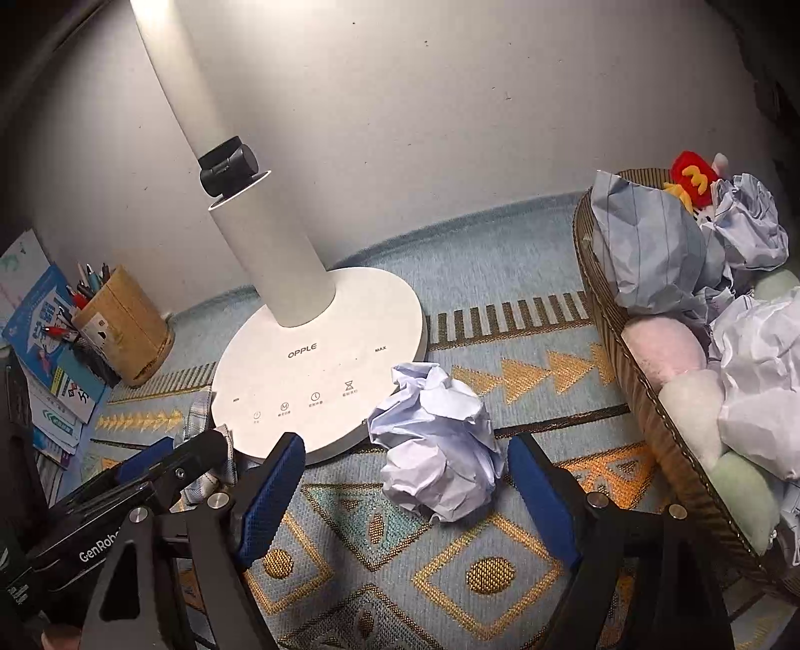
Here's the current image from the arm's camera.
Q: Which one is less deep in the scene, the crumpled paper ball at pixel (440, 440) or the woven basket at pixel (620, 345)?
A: The woven basket.
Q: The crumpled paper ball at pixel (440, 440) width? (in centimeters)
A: 3.5 cm.
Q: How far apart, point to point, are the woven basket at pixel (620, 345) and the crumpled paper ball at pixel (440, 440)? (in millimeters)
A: 61 mm.
